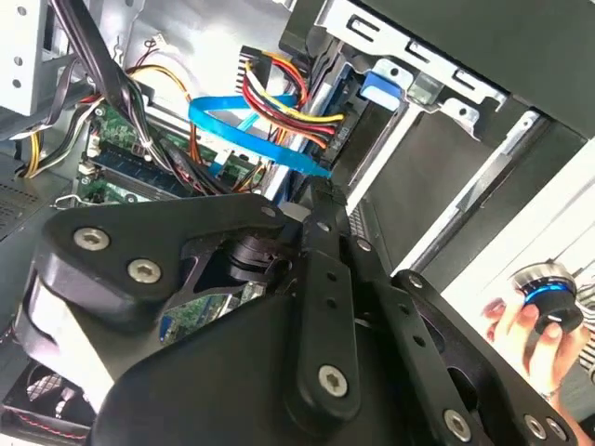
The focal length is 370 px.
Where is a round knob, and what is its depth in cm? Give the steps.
Pixel: (543, 283)
Edges: (535, 264), (565, 331)
Span in the image = √((565 - 535)² + (331 - 264)²) = 73 px
True span ≈ 7.5 cm
Depth = focal length × true span / span in the image = 370 × 7.5 / 73 = 38.0 cm
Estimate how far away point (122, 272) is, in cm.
6.8
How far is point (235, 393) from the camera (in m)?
0.061
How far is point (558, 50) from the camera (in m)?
0.133
